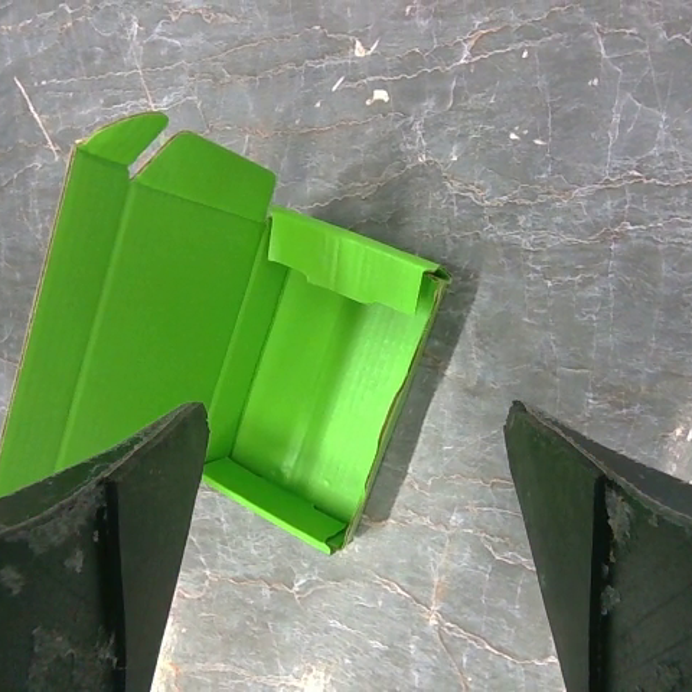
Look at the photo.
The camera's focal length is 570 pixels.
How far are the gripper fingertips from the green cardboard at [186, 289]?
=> The fingertips are 98 mm from the green cardboard.
